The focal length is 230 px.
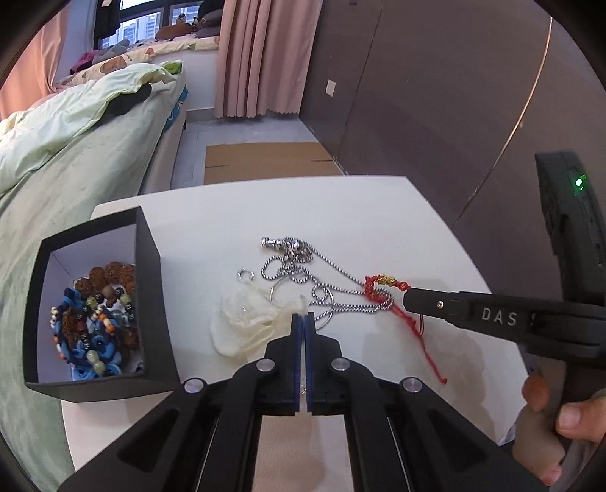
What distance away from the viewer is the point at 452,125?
1.650 ft

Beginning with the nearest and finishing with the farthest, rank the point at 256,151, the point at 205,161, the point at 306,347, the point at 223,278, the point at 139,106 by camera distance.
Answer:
the point at 306,347 < the point at 223,278 < the point at 139,106 < the point at 205,161 < the point at 256,151

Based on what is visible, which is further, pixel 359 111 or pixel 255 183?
pixel 359 111

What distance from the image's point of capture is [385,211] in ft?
0.872

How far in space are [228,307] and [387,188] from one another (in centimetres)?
25.7

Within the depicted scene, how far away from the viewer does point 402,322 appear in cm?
18.2

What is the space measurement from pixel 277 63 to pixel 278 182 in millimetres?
1440

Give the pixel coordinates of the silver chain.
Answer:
(299, 273)

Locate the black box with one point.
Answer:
[102,303]

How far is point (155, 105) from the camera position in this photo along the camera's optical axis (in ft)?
1.607

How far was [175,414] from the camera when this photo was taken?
53 millimetres

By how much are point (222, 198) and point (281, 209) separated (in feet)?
0.218

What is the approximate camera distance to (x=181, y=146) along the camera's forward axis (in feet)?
3.670

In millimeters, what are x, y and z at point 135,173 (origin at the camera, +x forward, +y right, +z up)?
(359, -342, 175)

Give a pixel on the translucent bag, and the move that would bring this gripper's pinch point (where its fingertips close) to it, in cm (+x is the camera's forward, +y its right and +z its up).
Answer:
(246, 322), offset (2.3, -3.8, -0.9)

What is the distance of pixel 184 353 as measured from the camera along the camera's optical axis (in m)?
0.138

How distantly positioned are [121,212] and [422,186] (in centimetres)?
80.5

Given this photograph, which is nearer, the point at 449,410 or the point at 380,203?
the point at 449,410

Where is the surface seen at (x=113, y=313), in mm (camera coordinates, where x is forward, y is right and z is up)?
(111, -122, -35)

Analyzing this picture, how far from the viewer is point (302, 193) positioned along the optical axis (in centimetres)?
26.0
